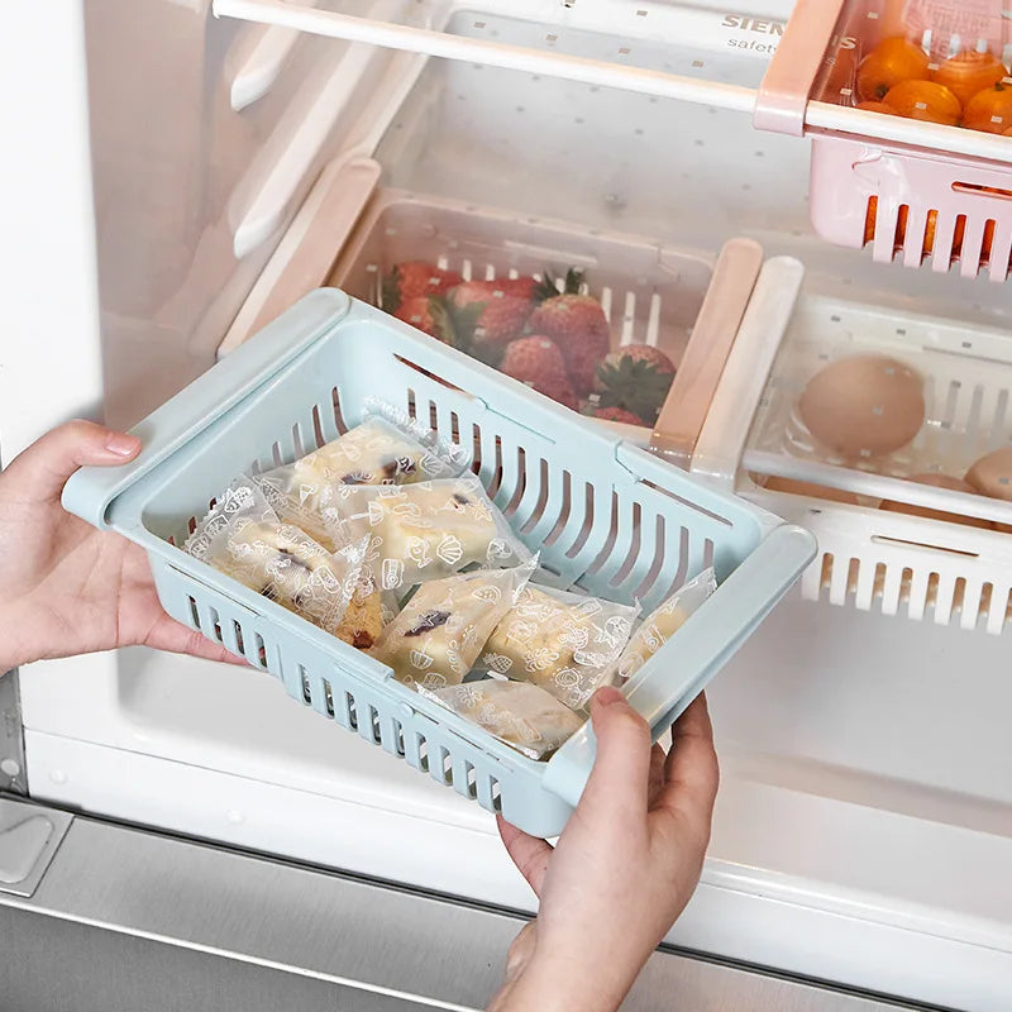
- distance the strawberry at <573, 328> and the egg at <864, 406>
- About 13.6 centimeters.
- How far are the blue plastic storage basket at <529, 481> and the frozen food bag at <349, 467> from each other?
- About 7.2 centimeters.
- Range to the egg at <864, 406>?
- About 107.0 centimeters.
